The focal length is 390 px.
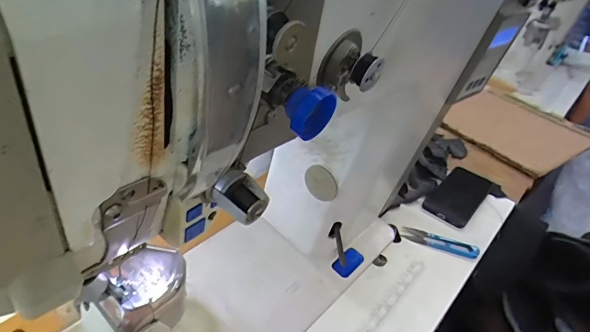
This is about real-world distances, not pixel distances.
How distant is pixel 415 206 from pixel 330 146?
0.340 metres

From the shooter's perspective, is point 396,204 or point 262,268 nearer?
point 262,268

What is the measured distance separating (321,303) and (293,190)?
15.3 cm

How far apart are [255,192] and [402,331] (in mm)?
410

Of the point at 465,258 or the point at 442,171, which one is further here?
the point at 442,171

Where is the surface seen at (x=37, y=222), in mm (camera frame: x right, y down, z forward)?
(-91, 20, 138)

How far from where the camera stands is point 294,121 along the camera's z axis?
0.160m

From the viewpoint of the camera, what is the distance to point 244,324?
1.511 feet

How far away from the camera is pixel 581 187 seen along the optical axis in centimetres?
116.1

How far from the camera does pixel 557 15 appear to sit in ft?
5.923

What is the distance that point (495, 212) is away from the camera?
0.736 metres

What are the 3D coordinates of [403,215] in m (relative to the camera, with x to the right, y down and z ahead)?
(0.190, 0.086, 0.681)

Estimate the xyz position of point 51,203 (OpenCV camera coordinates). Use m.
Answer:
(-0.085, 0.013, 0.136)

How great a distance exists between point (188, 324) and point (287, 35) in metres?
0.380

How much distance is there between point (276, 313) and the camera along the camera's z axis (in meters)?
0.483

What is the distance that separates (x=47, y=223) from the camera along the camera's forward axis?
14.0 centimetres

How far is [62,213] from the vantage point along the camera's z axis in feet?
0.469

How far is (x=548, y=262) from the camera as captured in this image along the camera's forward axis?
662 mm

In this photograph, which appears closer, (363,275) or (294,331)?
(294,331)

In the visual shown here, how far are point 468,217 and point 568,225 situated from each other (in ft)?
1.869

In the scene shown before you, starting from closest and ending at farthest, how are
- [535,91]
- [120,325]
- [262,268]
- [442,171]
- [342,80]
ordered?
[342,80] → [120,325] → [262,268] → [442,171] → [535,91]

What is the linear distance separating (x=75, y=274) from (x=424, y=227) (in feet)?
1.949

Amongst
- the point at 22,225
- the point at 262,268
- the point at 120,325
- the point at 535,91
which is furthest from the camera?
the point at 535,91
